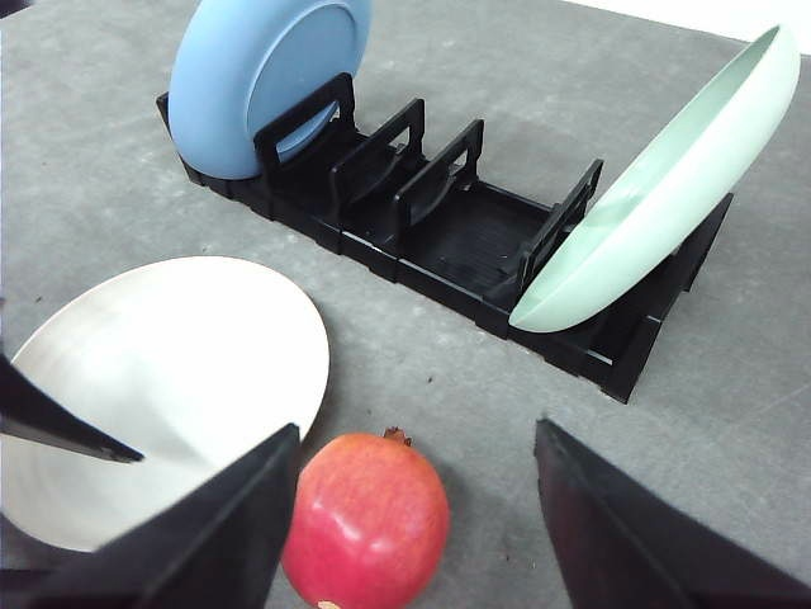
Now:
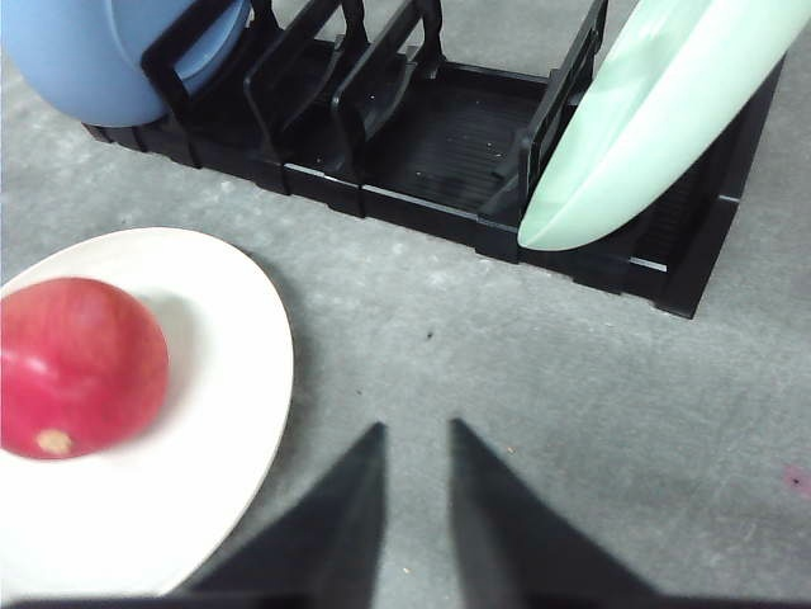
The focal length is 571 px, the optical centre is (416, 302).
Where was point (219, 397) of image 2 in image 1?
[261, 396]
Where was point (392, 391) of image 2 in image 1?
[394, 415]
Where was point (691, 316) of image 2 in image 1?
[625, 402]
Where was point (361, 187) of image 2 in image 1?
[398, 259]
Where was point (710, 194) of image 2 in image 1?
[641, 315]
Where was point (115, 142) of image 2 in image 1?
[207, 186]
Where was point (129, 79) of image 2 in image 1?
[243, 148]
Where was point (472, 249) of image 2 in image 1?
[473, 322]
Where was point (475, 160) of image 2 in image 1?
[487, 257]
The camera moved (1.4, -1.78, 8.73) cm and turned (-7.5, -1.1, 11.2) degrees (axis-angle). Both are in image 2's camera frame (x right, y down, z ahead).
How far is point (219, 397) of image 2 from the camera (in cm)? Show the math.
Match in image 1: (261, 396)
Lens distortion: small
Without the rotation = (261, 396) rotated by (7.5, 1.1, -11.2) degrees = (289, 347)
Shift in x = 289 - 219 = 70 px
Pixels from centre = 289 - 416 = -127 px
Depth = (focal length · move right - pixels from centre · move ahead) / shift = (571 · 1.4 - (-127) · 8.73) / 70 = (799.4 - (-1108.71)) / 70 = 1908.11 / 70 = 27.3 cm
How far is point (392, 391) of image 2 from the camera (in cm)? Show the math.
Match in image 1: (394, 415)
Lens distortion: small
Without the rotation = (394, 415) rotated by (7.5, 1.1, -11.2) degrees = (420, 340)
Shift in y = 340 - 391 = -51 px
Pixels from centre = 340 - 302 = 38 px
Depth = (focal length · move down - pixels from centre · move ahead) / shift = (571 · (-1.78) - 38 · 8.73) / (-51) = (-1016.38 - 331.74) / (-51) = -1348.12 / (-51) = 26.4 cm
